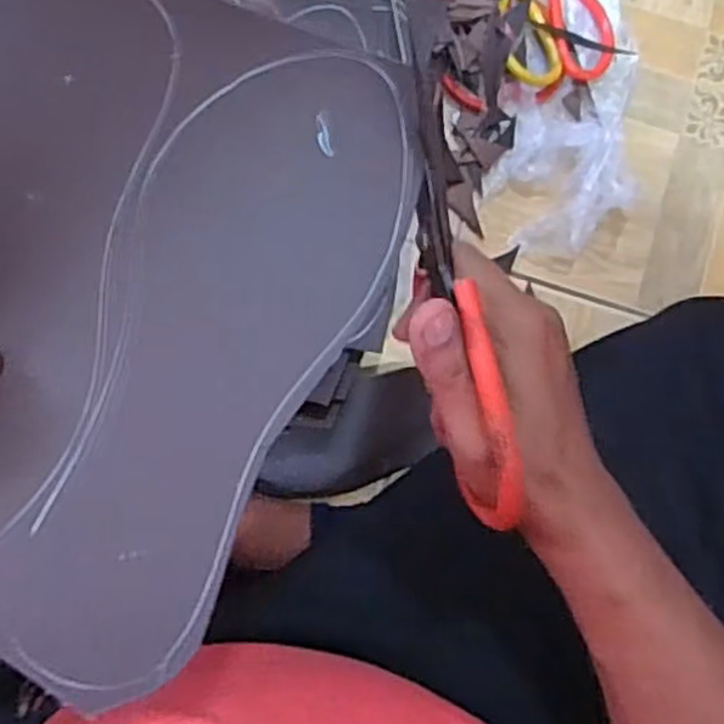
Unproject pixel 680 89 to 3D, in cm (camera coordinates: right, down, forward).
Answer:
(26.3, -22.9, 66.6)

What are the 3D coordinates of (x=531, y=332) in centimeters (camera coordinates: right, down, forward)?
(6.8, -1.4, 33.5)

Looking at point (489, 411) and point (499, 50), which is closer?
point (489, 411)

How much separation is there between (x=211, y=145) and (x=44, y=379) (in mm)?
115

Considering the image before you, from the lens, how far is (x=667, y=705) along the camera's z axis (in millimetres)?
351

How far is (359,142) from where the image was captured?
11.79 inches

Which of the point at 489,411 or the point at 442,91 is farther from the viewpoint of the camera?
the point at 442,91

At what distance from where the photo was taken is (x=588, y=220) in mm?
629

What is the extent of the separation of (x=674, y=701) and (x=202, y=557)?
0.201 metres

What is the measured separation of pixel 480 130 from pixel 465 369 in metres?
0.374

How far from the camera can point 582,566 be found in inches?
13.78

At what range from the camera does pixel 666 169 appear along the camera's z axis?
659mm

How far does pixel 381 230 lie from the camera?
1.000ft

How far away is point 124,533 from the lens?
0.982 ft

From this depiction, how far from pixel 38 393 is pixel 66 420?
17 millimetres

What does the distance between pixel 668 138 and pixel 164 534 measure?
54.4cm

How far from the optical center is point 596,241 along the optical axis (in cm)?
65.0

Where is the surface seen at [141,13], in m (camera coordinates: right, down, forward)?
(-0.079, -0.125, 0.273)

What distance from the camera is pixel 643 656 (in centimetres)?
35.0

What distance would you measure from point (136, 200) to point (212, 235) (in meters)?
0.033
